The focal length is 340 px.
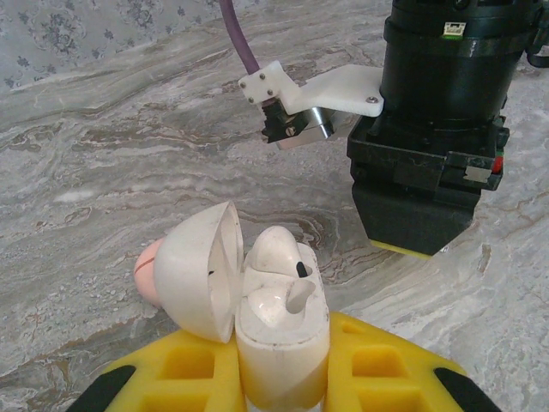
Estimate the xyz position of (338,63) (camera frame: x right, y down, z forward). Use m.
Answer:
(0.073, -0.175, 0.410)

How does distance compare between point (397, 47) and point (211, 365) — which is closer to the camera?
point (211, 365)

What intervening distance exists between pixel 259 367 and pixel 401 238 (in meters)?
0.142

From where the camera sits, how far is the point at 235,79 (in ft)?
1.311

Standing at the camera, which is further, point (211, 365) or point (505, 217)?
point (505, 217)

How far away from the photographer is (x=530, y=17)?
127 millimetres

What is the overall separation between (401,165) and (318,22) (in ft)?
1.410

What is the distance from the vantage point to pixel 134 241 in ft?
0.826

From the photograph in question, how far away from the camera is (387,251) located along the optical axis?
0.231m

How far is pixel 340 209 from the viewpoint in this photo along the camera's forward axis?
0.259 metres

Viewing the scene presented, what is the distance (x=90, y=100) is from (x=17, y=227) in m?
0.187

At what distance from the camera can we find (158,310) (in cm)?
21.4

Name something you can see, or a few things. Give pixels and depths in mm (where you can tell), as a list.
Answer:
- charging case (279, 310): 69 mm
- cable (241, 35)

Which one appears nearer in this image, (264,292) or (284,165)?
(264,292)

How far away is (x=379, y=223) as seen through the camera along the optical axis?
186 millimetres

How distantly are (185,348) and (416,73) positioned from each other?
0.139 meters

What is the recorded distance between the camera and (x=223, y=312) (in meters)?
0.068

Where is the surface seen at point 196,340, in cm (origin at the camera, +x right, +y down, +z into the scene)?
(-1.7, 2.8, 7.0)
